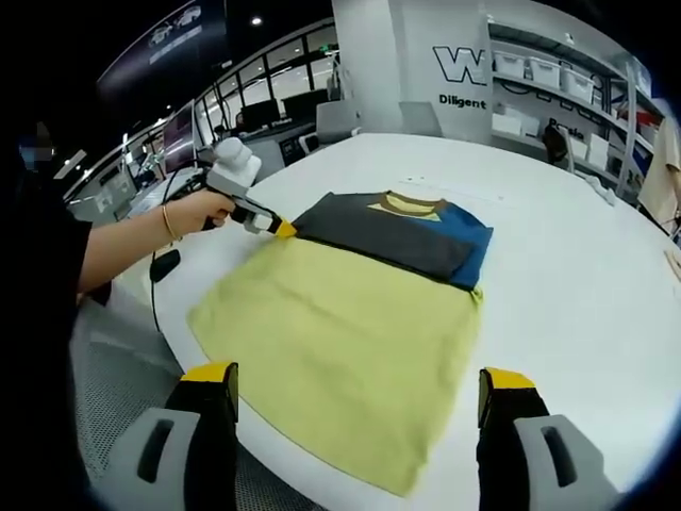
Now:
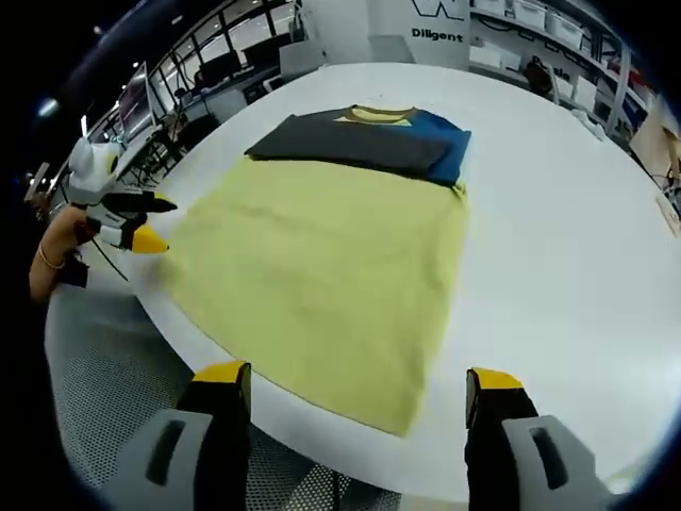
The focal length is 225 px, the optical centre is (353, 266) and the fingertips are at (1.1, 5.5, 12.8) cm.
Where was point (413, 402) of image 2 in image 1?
[416, 471]
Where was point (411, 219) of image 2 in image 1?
[431, 323]
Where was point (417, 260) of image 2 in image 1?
[432, 361]
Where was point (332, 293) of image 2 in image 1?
[356, 381]
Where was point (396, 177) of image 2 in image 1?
[421, 278]
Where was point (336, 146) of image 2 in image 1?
[371, 240]
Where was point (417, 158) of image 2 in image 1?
[443, 261]
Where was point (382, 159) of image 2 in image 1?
[411, 260]
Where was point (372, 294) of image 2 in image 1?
[391, 387]
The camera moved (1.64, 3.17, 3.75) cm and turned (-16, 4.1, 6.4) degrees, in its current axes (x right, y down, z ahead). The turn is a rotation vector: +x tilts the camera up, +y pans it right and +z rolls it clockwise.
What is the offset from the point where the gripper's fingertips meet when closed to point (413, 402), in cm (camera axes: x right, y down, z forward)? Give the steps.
In image 1: (416, 471)
Lens distortion: too large to triangulate
Estimated depth ≈ 12.8 cm
Right of the camera ≈ 4.0 cm
Down from the camera ≈ 9.2 cm
From the fingertips = (right, down, depth) − fingertips = (4.0, 9.2, 12.8) − (1.1, 5.5, 12.8) = (2.9, 3.7, 0.0) cm
Between the fingers? no
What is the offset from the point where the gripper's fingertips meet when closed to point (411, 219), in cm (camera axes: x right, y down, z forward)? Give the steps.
In image 1: (431, 323)
Lens distortion: too large to triangulate
Estimated depth ≈ 20.2 cm
Right of the camera ≈ 5.4 cm
Down from the camera ≈ -4.4 cm
From the fingertips = (right, down, depth) − fingertips = (5.4, -4.4, 20.2) − (1.1, 5.5, 12.8) = (4.3, -9.9, 7.4) cm
Between the fingers? no
